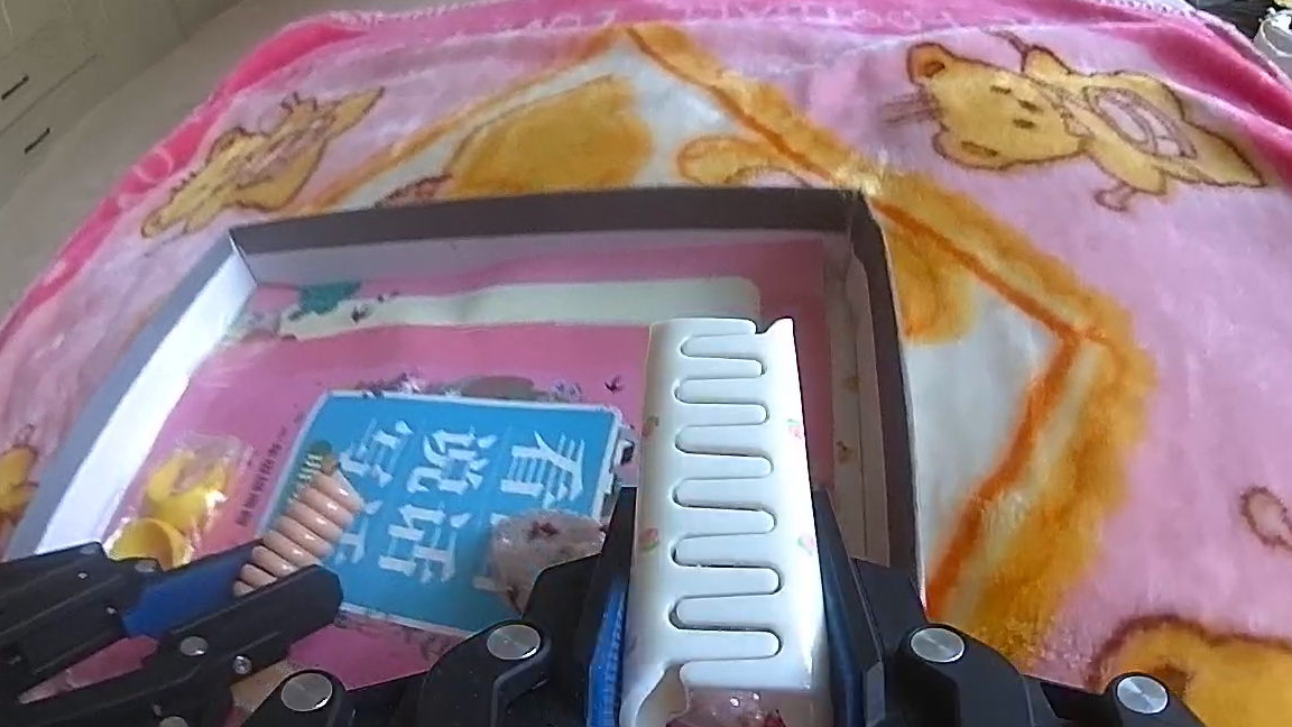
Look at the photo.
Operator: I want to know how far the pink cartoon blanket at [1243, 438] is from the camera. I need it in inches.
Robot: 7.3 inches
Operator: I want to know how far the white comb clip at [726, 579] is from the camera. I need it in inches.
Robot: 3.5 inches
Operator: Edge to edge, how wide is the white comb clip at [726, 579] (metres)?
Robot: 0.025 metres
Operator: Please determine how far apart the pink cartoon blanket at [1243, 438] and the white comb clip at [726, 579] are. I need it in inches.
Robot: 7.9 inches
